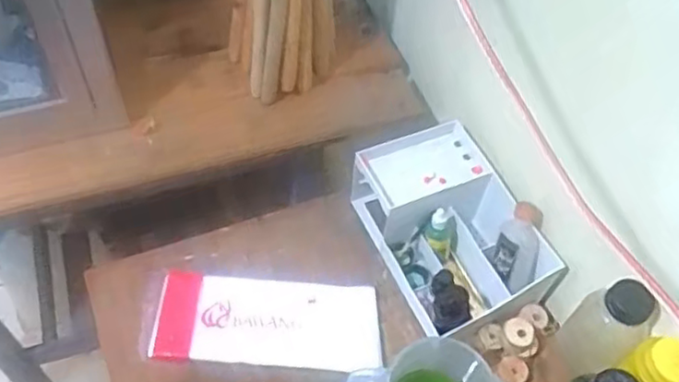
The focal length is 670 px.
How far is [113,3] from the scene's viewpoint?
3.718 feet

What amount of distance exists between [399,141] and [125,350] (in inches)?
15.74

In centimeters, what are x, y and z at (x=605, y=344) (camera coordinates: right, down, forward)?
(25.7, 14.8, 64.5)

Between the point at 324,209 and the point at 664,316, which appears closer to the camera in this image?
the point at 664,316

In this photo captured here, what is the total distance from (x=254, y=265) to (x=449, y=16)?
16.71 inches

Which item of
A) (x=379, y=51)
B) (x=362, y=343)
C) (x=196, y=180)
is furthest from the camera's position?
(x=379, y=51)

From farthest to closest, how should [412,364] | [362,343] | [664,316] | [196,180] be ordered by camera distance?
[196,180], [362,343], [412,364], [664,316]

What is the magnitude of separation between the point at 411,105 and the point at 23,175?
486mm

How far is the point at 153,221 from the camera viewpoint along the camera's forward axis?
1202mm

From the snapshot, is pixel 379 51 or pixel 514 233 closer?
pixel 514 233

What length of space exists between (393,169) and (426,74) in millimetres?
224

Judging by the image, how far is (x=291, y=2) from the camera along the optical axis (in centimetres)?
75.7

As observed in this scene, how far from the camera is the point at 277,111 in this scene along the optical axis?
85.6cm

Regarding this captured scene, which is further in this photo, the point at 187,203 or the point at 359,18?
the point at 187,203

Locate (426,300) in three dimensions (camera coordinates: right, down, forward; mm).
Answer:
(103, 129, 785)

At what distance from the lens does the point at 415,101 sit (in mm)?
874

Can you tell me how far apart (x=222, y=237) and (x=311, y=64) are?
248mm

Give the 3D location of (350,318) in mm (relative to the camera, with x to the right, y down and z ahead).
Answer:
(12, 148, 771)

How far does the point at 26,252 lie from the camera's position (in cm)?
140.2

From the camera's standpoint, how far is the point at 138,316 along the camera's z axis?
762mm

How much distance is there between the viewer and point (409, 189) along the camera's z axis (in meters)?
0.779

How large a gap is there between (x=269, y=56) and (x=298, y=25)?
0.055 m

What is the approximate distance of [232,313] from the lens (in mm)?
756
